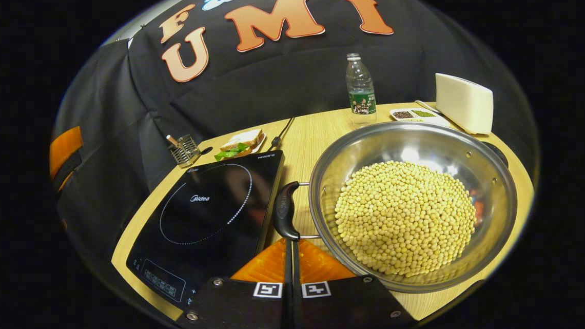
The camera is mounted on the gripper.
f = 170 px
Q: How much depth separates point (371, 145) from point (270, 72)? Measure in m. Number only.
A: 0.291
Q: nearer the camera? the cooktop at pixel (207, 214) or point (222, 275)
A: point (222, 275)
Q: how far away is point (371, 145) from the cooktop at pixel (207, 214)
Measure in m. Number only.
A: 0.270
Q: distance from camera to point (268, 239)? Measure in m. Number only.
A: 0.195
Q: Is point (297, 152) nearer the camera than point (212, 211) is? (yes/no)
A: No.
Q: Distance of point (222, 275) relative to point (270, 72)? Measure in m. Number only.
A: 0.665
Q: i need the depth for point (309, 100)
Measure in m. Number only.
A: 0.592
